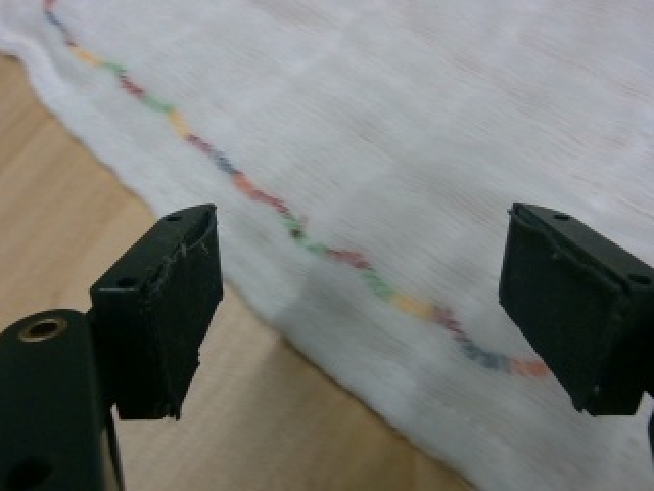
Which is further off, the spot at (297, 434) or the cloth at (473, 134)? cloth at (473, 134)
